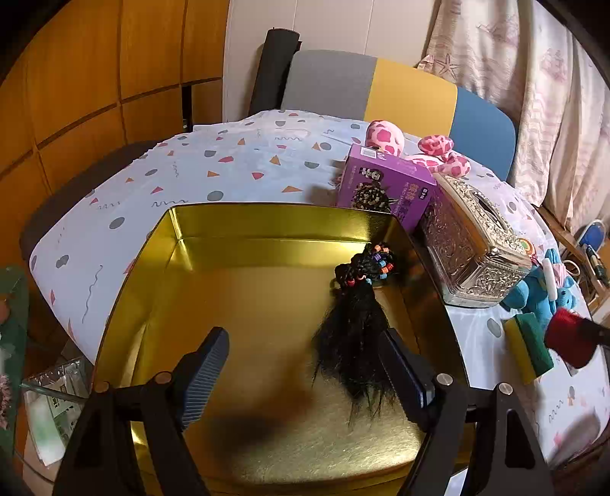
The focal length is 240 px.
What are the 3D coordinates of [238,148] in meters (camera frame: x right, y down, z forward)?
(-0.147, -0.273, 0.476)

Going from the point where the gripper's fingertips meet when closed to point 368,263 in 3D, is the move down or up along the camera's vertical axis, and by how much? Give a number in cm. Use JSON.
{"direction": "up", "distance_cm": 3.9}

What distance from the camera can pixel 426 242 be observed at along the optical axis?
286 mm

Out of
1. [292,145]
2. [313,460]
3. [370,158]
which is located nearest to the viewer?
[313,460]

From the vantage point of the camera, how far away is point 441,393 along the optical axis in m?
0.061

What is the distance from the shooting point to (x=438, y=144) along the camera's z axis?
1.066ft

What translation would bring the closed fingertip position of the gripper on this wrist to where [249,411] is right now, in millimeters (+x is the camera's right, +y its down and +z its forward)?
(-42, 78, 25)

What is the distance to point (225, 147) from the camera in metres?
0.480

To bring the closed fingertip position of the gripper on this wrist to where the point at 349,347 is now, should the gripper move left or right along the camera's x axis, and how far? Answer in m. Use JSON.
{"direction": "right", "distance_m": 0.037}

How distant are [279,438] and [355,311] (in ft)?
0.399

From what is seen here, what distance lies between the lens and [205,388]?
0.247ft

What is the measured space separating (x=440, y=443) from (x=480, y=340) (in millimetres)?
257

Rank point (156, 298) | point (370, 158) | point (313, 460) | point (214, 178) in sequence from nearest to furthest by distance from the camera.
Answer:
point (313, 460), point (156, 298), point (370, 158), point (214, 178)

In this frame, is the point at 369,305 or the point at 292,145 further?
the point at 292,145

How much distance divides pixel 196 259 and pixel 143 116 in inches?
35.49

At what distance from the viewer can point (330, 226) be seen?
275 millimetres

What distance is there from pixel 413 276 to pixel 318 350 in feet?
0.399

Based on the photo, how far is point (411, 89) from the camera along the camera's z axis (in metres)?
0.683

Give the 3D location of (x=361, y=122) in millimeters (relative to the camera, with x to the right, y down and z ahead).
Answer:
(200, -496, 679)

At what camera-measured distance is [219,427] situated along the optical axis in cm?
14.2

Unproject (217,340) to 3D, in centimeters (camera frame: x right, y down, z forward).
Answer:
(-3.7, 3.2, 9.2)

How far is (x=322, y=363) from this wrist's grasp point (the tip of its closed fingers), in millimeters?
78

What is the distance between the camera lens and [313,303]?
232 mm

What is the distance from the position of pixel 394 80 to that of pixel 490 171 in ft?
1.725

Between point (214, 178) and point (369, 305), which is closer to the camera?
point (369, 305)

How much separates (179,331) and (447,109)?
1124mm

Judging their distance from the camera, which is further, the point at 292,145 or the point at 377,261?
the point at 292,145
